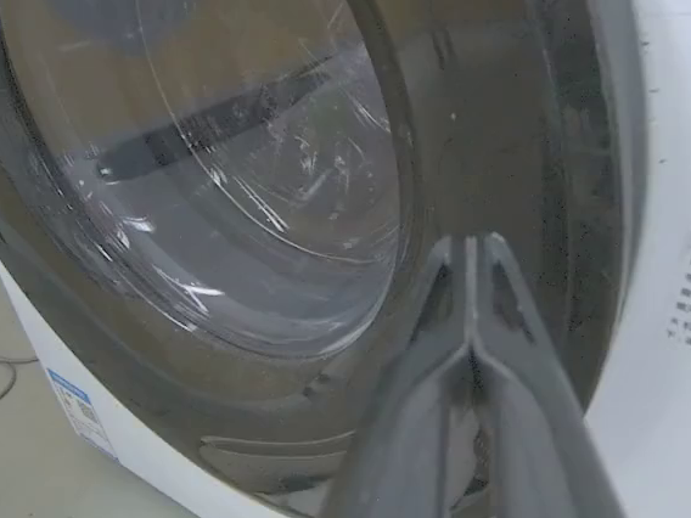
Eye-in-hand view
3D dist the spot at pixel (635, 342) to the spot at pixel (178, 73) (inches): 12.3
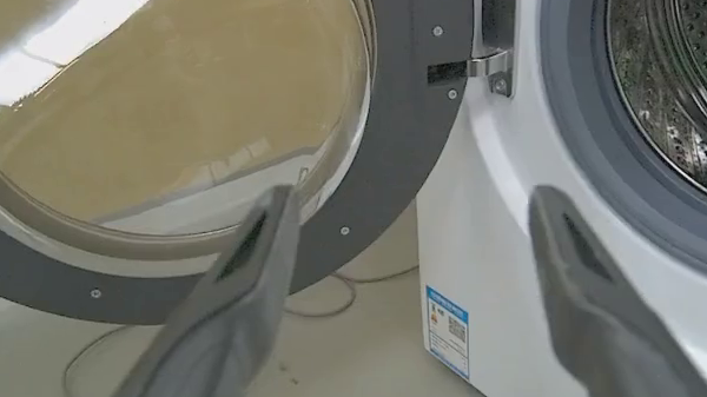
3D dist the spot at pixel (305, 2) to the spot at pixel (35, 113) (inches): 7.4
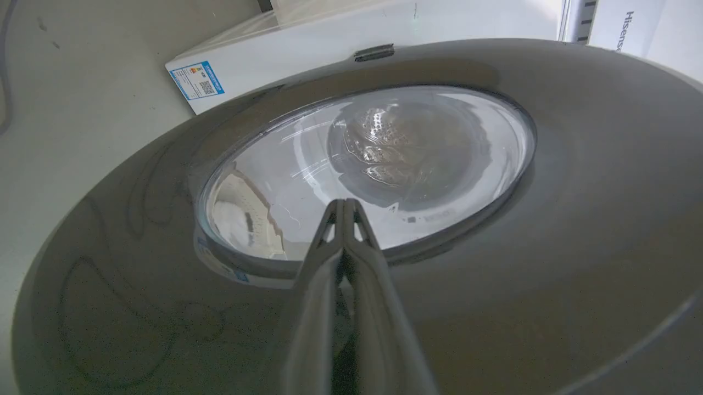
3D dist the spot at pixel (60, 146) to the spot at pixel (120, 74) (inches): 6.7
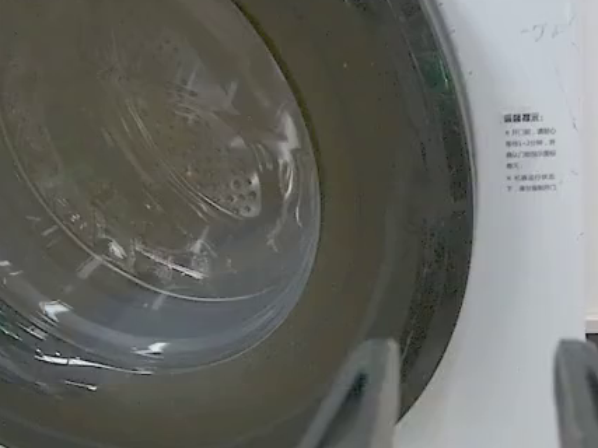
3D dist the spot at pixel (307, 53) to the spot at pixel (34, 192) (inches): 11.1
